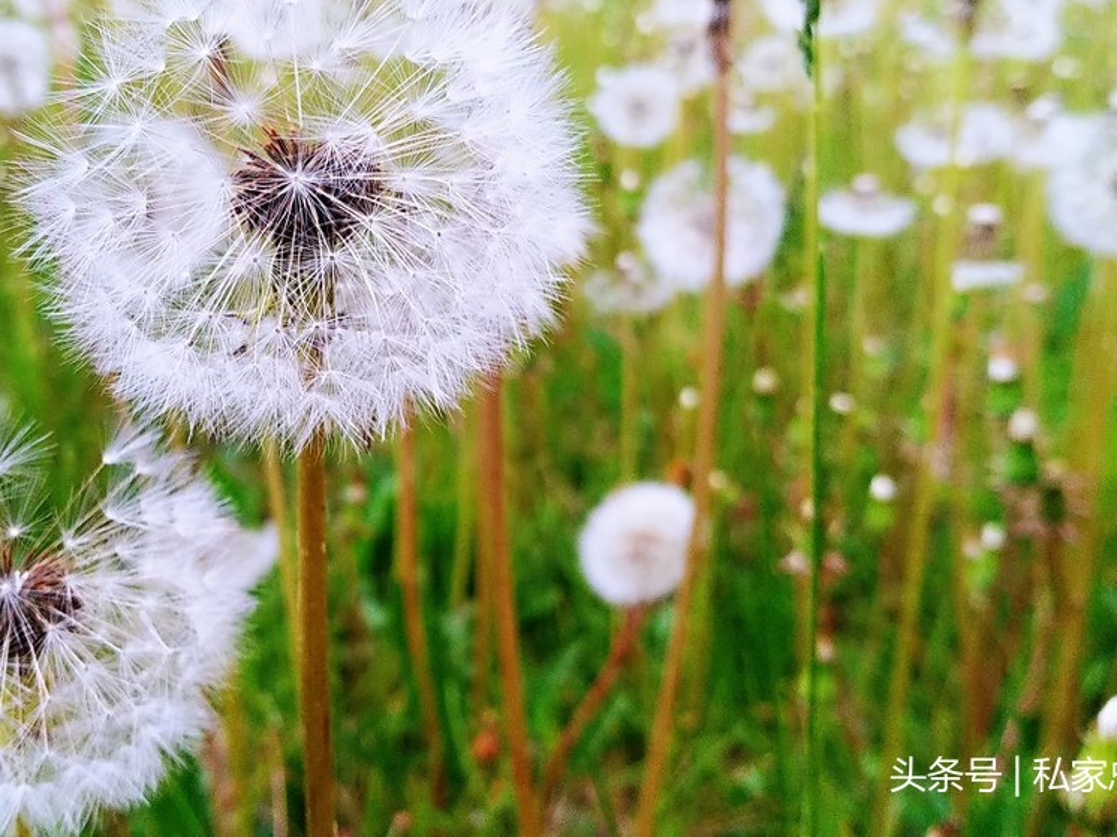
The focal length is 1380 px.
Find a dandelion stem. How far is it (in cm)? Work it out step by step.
Location: (414, 602)
Edges: (400, 430), (439, 803)
Span in pixels = sqrt((439 - 400)^2 + (803 - 430)^2) = 375 px
Actual span ≈ 5.0 cm
Distance = focal length * actual span / span in pixels = 1380 * 5.0 / 375 = 18.4 cm
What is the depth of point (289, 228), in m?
0.123
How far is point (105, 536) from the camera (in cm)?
13.6
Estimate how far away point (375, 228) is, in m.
0.123
